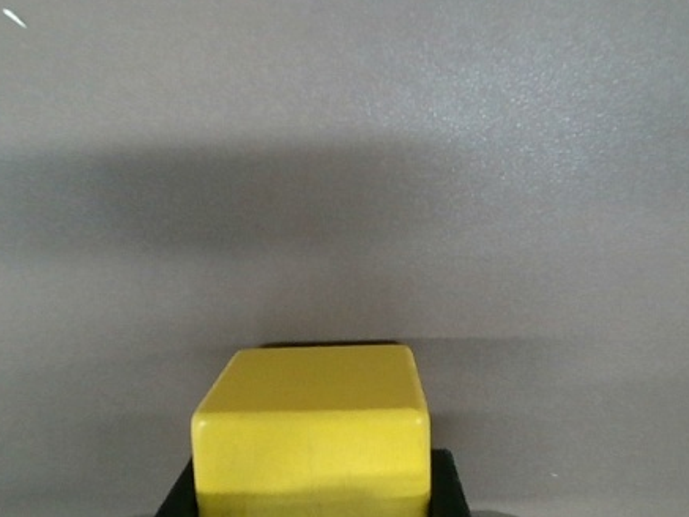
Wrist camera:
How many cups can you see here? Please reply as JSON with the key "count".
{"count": 0}
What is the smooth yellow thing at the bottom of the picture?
A yellow block
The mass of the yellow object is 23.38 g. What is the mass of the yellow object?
23.38 g
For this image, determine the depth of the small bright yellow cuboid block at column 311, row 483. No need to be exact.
126 millimetres
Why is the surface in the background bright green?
The surface isn't bright green; it is grey.
